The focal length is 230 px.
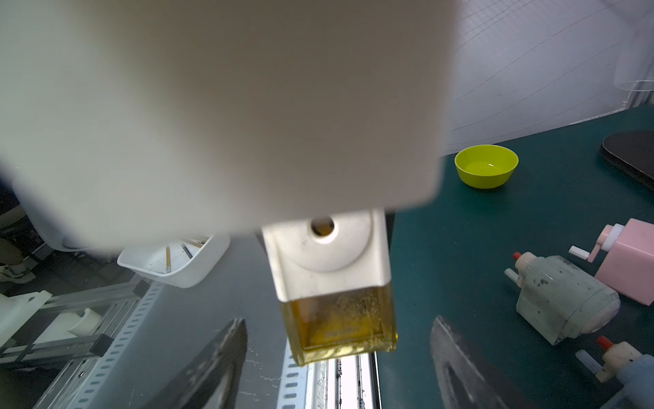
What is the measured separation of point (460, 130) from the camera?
587 mm

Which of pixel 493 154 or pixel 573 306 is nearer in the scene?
pixel 573 306

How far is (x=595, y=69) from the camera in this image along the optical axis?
50.0cm

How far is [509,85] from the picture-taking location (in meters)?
0.525

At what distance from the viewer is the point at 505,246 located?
15.23 inches

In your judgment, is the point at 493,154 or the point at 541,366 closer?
the point at 541,366

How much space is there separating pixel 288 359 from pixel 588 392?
35.2cm

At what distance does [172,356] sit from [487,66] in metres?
0.811

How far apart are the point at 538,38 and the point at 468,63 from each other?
13.5 centimetres

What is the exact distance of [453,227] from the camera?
444 mm

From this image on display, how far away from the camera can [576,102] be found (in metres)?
0.540

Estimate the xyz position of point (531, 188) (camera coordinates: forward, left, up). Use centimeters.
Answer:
(46.3, -39.6, 1.9)

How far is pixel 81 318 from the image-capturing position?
0.497 meters

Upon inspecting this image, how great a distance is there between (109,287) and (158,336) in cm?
25.9

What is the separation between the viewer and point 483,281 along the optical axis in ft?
1.162

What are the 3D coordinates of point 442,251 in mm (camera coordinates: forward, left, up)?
(411, -192, -86)

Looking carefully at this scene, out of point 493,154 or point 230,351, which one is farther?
point 493,154
